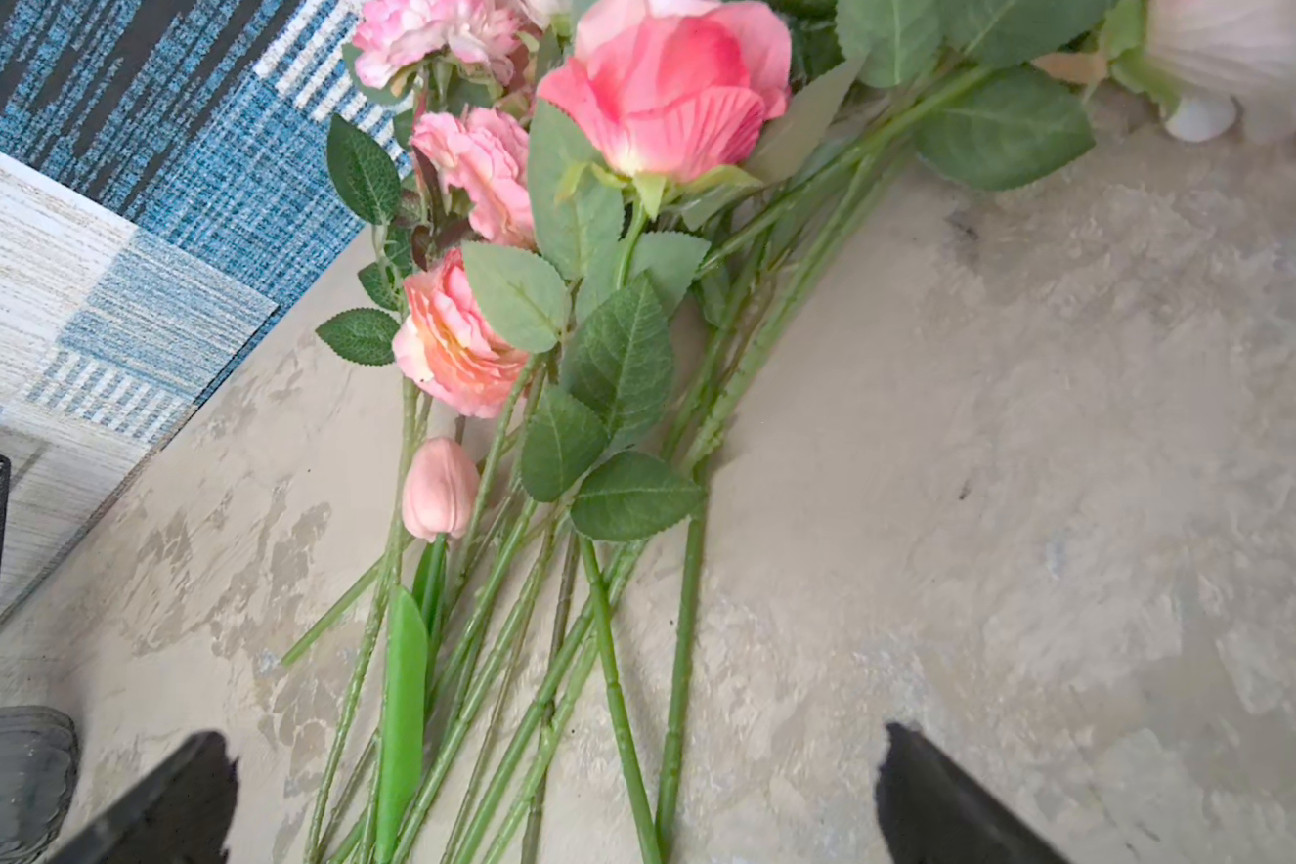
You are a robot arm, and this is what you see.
**Question:** Would 'it's to the left of the pink bud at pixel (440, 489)' be a correct hint for locating the pink bloom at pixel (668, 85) in this photo?
**Answer:** No

**Question:** In a mirrored copy of this image, which would be further right, the pink bud or the pink bloom?
**Answer:** The pink bud

